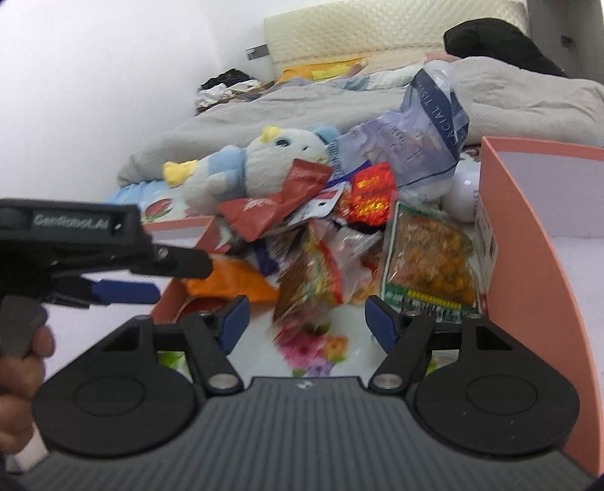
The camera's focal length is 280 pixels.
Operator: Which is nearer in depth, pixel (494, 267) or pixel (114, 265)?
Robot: Pixel (114, 265).
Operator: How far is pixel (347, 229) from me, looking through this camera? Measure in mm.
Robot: 271mm.
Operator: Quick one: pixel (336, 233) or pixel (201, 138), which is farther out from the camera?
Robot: Pixel (201, 138).
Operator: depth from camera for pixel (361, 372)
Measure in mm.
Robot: 193mm.
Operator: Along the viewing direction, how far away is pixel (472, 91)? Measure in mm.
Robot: 545mm.
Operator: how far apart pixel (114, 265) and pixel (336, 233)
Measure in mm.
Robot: 201mm.
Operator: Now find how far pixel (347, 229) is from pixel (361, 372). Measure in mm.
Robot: 135mm.
